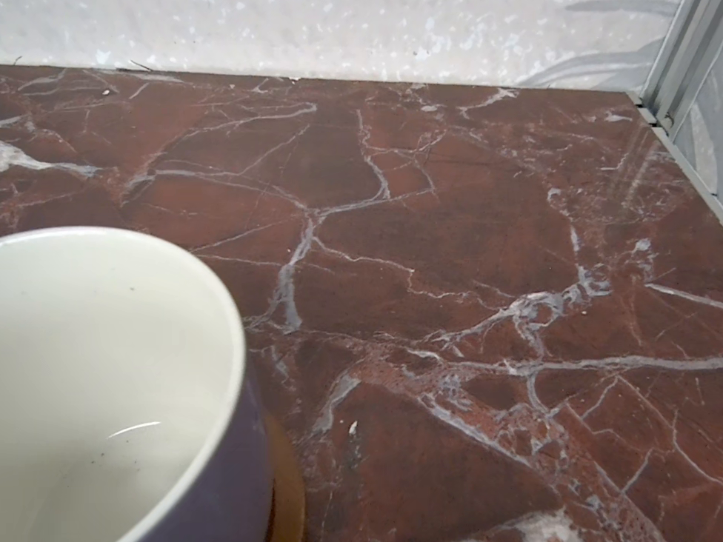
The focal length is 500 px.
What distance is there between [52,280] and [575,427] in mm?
196

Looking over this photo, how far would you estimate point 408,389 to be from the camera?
21.8 centimetres

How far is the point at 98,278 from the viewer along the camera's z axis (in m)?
0.144

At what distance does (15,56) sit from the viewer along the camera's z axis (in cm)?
42.7

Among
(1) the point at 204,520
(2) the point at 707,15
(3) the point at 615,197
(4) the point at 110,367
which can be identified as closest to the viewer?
(1) the point at 204,520

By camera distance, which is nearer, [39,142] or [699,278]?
[699,278]

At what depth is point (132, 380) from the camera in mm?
164

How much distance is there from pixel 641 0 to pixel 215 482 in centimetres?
48.0

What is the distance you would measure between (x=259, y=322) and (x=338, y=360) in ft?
0.140

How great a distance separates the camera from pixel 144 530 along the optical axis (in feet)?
0.284

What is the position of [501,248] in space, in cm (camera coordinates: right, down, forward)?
(8.1, -1.1, 28.2)

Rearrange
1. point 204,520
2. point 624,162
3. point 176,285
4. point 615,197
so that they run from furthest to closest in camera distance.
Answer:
point 624,162 > point 615,197 > point 176,285 > point 204,520

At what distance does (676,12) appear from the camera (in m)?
0.417

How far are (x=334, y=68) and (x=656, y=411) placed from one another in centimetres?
35.3

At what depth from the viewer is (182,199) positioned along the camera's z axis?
30.1 centimetres

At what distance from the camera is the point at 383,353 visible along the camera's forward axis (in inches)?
9.11

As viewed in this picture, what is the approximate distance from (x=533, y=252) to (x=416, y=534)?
0.164m

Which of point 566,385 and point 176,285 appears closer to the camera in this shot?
point 176,285

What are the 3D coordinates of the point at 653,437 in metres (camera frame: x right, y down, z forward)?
(0.130, 0.069, 0.203)

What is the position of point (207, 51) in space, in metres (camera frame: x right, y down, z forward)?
(-0.118, -0.159, 0.429)

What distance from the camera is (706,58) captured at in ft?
1.339

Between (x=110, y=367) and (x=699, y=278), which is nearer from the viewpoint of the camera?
(x=110, y=367)

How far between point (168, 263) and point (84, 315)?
0.114 feet
